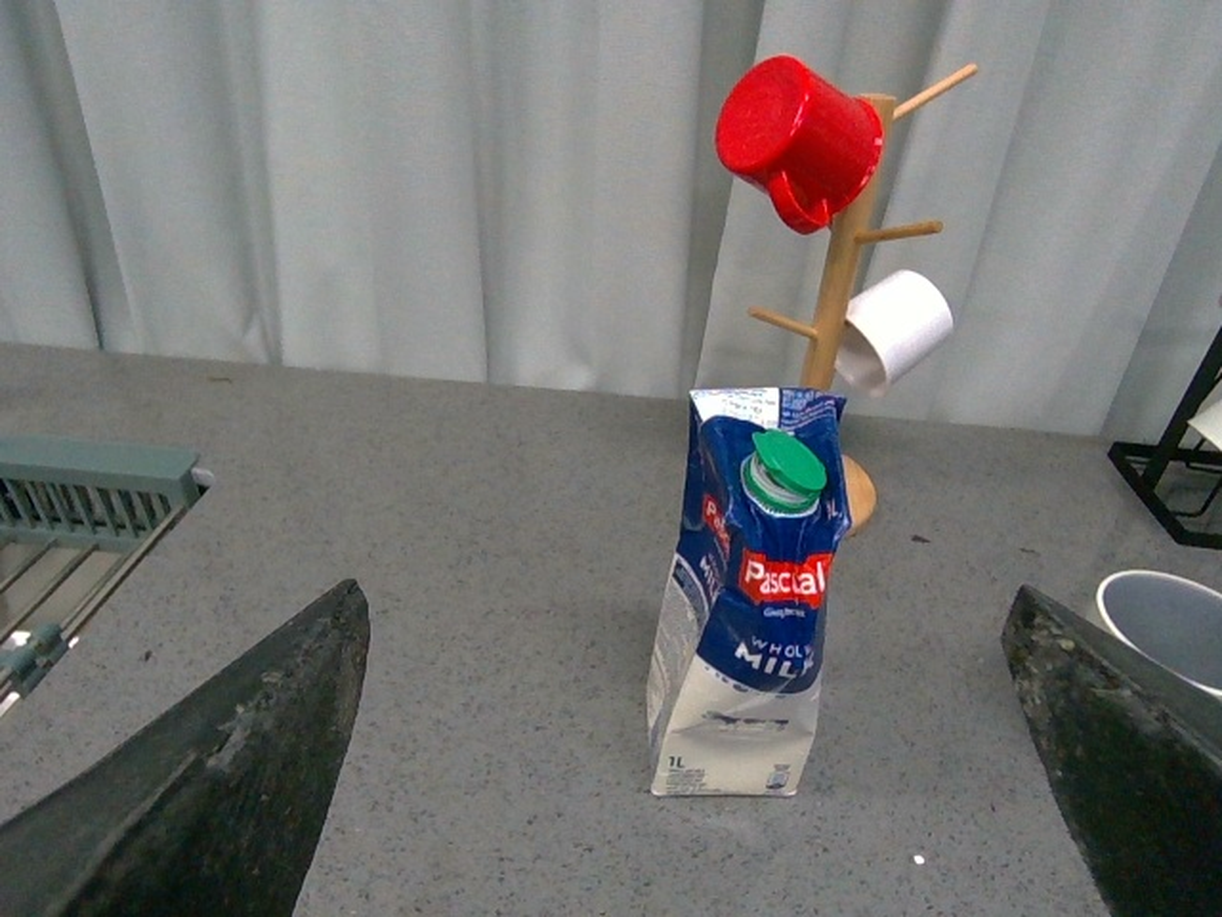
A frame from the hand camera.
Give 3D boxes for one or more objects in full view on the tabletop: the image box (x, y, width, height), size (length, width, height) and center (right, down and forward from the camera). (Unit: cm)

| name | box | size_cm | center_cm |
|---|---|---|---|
| blue milk carton | [647, 388, 203, 409] | [7.8, 7.4, 19.9] | [6.0, 7.9, 33.9] |

